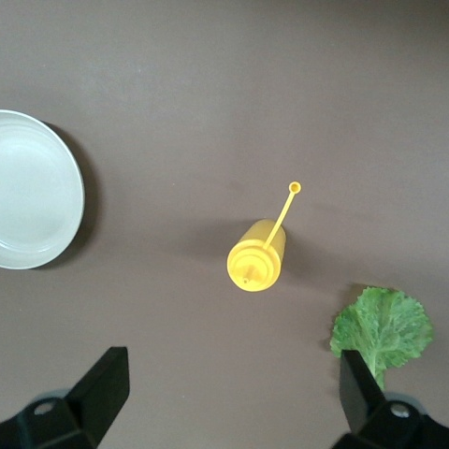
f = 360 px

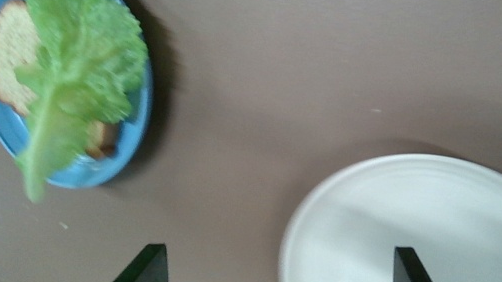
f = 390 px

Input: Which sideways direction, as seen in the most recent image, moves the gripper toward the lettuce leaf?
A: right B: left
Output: B
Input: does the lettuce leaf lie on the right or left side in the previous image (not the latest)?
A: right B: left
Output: A
